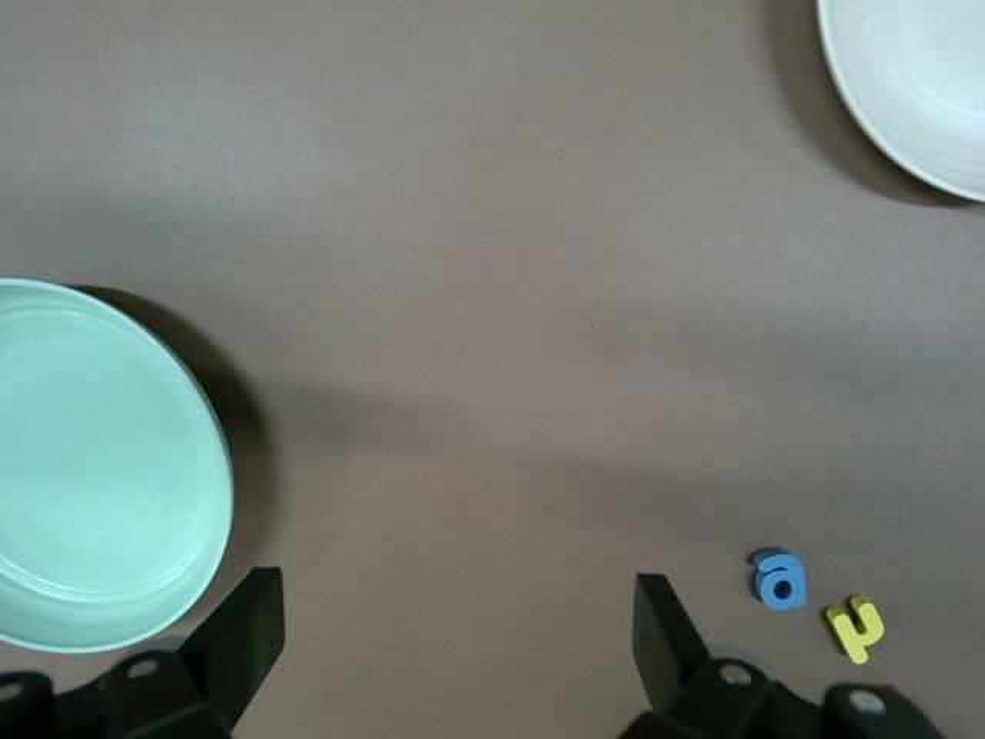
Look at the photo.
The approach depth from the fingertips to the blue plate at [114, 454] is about 15.5 cm.
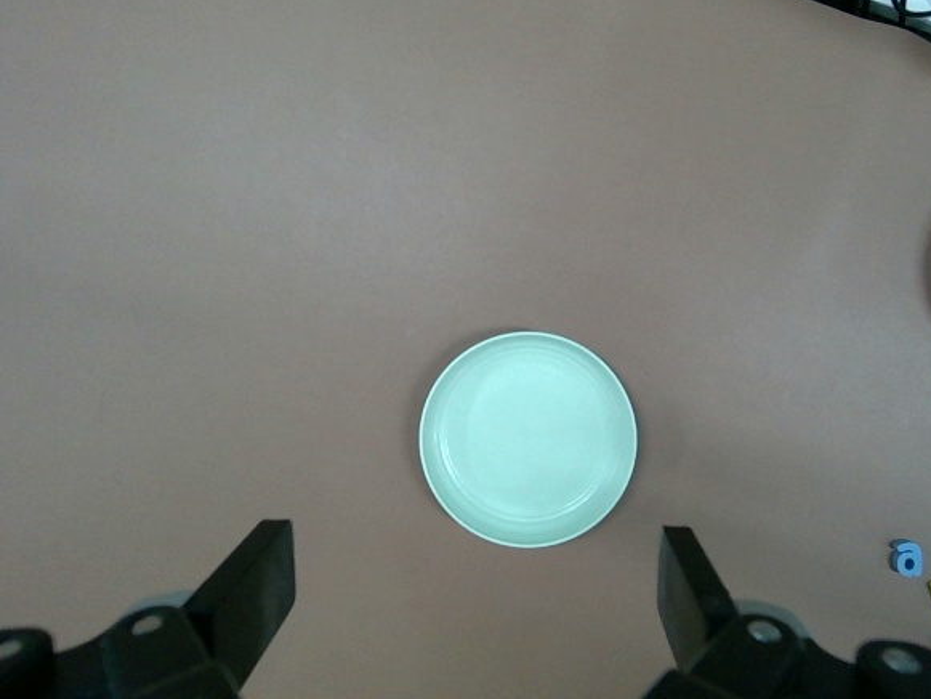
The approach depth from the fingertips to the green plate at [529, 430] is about 42.3 cm.
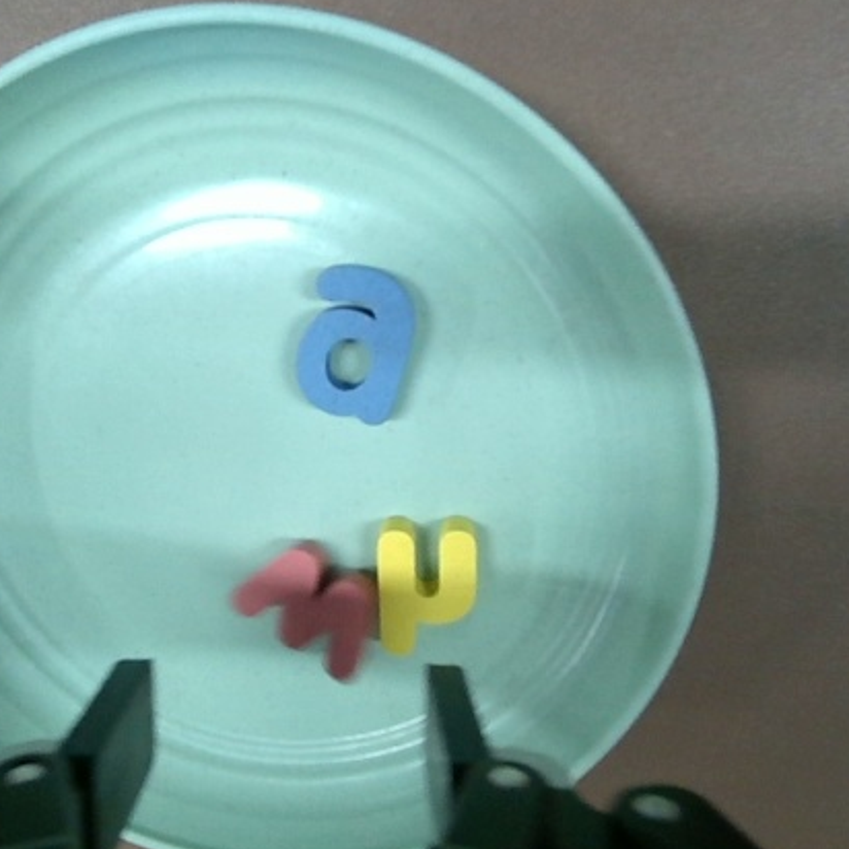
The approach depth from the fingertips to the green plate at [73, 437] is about 4.1 cm.
